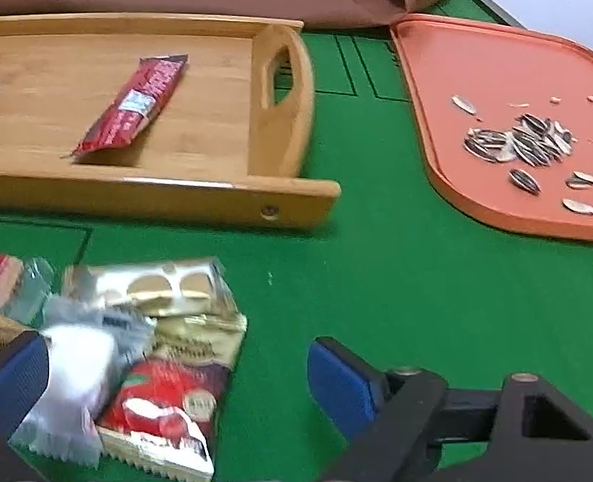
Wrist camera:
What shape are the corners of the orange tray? Rounded
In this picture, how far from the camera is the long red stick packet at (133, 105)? 29.4 centimeters
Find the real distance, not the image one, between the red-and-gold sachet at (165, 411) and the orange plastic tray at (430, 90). 33.6 centimeters
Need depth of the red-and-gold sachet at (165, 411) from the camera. 16.9 centimeters
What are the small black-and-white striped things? They look like sunflower seeds or their shells.
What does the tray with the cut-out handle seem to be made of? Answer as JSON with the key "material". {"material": "wood"}
